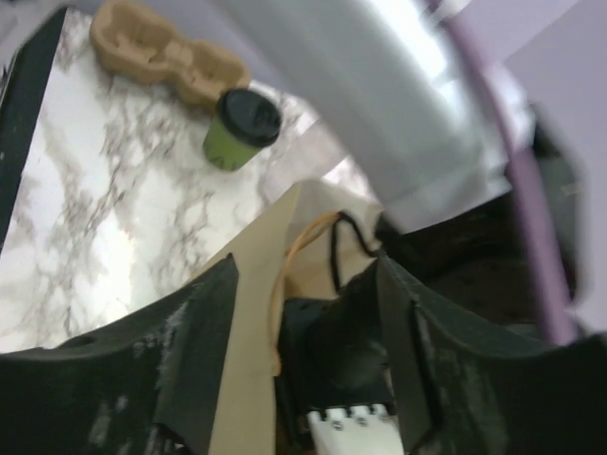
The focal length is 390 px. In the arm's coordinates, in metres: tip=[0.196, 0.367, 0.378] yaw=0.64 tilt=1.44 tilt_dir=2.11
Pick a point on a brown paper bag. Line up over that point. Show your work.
Brown paper bag: at (247, 399)
Spot straight below the gripper: (109, 383)
Gap right in the image: about 0.049 m
Gap up in the image: about -0.031 m
Image right, in the arm's axes = (cos(yaw), sin(yaw)) = (cos(0.64), sin(0.64)) = (0.802, 0.597)
Image up, in the arm's axes = (-sin(yaw), cos(yaw)) = (-0.597, 0.802)
Move = gap right * image right + gap up * image up = 0.049 * (0.802, 0.597) + (-0.031) * (-0.597, 0.802) = (0.058, 0.004) m
New position = tip + move = (0.196, 0.367) + (0.058, 0.004) = (0.254, 0.371) m
Distance to move = sqrt(0.058^2 + 0.004^2) = 0.058 m
Lined up to begin with (within 0.02 m)? 0.058 >= 0.02, so no
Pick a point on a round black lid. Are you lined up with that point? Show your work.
Round black lid: at (252, 118)
Spot straight below the gripper: (109, 383)
Gap right in the image: about 0.072 m
Gap up in the image: about 0.311 m
Image right, in the arm's axes = (cos(yaw), sin(yaw)) = (cos(0.64), sin(0.64)) = (0.802, 0.597)
Image up, in the arm's axes = (-sin(yaw), cos(yaw)) = (-0.597, 0.802)
Move = gap right * image right + gap up * image up = 0.072 * (0.802, 0.597) + 0.311 * (-0.597, 0.802) = (-0.128, 0.292) m
New position = tip + move = (0.196, 0.367) + (-0.128, 0.292) = (0.068, 0.659) m
Distance to move = sqrt((-0.128)^2 + 0.292^2) = 0.319 m
Lined up (within 0.02 m)? 0.319 >= 0.02, so no
